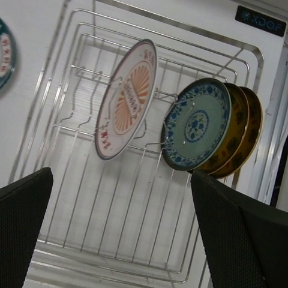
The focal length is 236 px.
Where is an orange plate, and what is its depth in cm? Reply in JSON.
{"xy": [126, 99], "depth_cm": 35.3}
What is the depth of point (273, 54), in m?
0.48
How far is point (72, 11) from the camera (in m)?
0.42
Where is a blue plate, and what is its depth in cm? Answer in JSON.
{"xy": [198, 125], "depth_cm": 36.9}
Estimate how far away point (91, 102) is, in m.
0.43
